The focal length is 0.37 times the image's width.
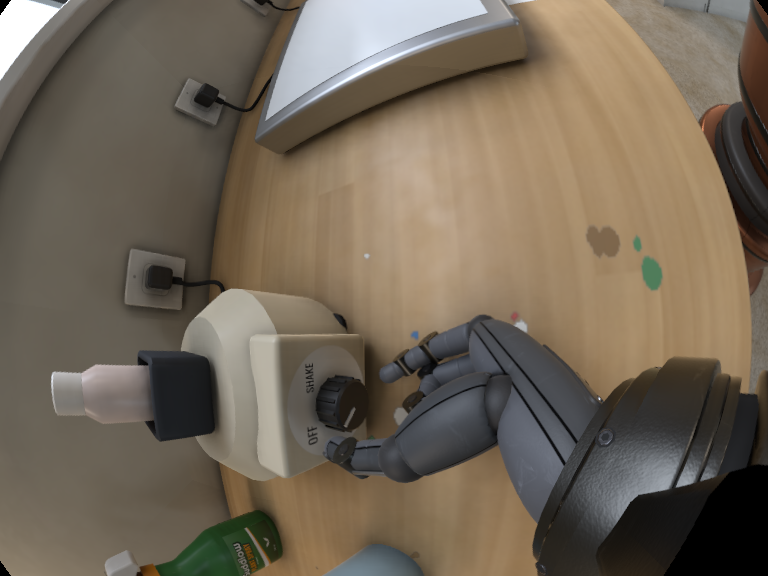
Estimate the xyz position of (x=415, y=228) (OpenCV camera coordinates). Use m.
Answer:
(0.022, -0.041, 0.194)

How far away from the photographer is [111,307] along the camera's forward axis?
231mm

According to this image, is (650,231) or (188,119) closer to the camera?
(650,231)

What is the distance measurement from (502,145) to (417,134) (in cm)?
7.0

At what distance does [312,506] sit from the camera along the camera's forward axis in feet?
0.71

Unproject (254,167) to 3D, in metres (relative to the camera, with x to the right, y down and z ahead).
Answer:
(-0.174, -0.162, 0.331)

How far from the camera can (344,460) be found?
0.10 meters

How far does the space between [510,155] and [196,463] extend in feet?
1.66

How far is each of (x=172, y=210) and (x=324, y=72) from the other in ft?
0.91

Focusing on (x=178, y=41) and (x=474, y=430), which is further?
(x=178, y=41)

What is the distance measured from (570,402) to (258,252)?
0.31 meters

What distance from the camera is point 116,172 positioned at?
0.23 metres

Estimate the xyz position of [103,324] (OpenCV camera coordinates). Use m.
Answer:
(-0.335, 0.044, 0.219)

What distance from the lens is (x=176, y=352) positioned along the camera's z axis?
15.1 cm

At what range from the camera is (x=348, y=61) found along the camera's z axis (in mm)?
195

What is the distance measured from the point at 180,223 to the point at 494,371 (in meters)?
0.42

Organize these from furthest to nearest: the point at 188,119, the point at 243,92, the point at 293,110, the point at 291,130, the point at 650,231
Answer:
the point at 243,92
the point at 188,119
the point at 291,130
the point at 293,110
the point at 650,231

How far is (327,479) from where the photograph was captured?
209mm

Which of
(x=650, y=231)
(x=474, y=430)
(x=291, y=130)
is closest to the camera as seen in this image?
(x=474, y=430)

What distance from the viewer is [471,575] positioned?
13.0 centimetres

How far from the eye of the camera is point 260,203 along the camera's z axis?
30.6cm

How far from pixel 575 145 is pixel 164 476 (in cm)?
55.6

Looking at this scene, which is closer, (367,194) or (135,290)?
(367,194)
